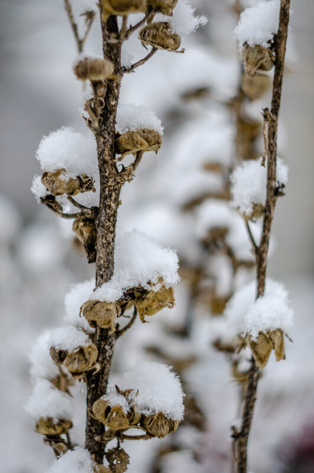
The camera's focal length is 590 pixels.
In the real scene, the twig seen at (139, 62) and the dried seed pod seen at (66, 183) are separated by 4.6 centimeters, point to point.
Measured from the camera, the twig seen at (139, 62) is 19.0 centimeters away.
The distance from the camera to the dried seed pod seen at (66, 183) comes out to 19.0 centimeters.
